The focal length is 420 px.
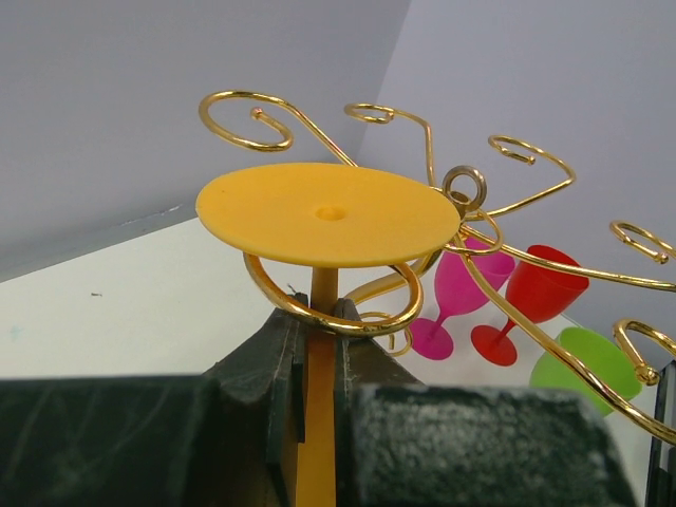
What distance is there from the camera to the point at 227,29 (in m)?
0.525

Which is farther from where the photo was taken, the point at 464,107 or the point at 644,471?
the point at 464,107

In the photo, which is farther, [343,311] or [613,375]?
[613,375]

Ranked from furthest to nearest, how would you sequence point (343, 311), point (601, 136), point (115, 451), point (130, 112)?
point (601, 136)
point (130, 112)
point (343, 311)
point (115, 451)

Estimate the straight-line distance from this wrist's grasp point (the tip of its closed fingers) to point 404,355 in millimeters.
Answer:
433

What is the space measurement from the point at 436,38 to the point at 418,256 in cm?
80.6

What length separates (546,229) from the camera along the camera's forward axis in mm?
773

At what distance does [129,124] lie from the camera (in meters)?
0.505

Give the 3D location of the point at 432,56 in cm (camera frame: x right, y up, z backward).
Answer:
(17.4, 38.9, -79.4)

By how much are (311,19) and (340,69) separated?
136mm

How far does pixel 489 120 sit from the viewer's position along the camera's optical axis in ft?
2.525

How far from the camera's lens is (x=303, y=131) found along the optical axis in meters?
0.780

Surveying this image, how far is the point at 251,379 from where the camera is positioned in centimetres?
7.6

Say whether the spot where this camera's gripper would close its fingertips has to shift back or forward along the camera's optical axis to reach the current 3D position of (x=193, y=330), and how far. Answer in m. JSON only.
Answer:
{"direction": "forward", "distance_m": 0.342}

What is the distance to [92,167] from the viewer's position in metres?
0.502

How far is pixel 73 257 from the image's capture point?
1.727ft

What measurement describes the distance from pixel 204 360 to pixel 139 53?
13.93 inches

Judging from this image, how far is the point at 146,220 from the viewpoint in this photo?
2.010 ft

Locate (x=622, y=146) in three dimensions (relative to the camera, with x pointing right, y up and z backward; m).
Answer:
(0.450, 0.179, -0.656)

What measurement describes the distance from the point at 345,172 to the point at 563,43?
70.1 centimetres

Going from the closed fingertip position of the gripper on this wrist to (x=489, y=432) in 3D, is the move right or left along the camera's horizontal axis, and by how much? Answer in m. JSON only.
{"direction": "right", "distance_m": 0.016}

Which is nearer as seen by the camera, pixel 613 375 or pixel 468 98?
pixel 613 375

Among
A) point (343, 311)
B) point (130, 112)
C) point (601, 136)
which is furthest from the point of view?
point (601, 136)

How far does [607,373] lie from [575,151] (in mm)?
429

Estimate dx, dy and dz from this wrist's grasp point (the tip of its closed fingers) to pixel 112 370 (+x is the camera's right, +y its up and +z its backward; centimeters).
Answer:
(-23.4, -10.1, -27.6)

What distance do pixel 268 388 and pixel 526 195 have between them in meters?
0.803

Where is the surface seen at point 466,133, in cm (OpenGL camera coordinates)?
(24.2, 24.2, -80.5)
